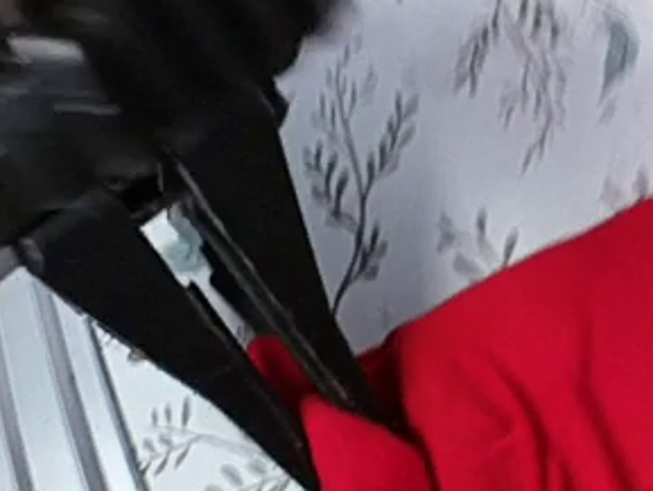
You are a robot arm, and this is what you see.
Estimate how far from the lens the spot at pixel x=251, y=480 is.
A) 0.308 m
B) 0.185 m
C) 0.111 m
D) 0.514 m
B) 0.185 m
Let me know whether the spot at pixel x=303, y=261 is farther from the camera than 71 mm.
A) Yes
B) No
A) Yes
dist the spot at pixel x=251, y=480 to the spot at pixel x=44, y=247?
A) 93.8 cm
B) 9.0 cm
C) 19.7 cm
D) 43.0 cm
B) 9.0 cm
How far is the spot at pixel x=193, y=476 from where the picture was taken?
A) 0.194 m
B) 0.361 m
A) 0.194 m
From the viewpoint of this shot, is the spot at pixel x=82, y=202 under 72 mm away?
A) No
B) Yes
A) No
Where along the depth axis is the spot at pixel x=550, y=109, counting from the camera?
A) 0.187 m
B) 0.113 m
A) 0.187 m
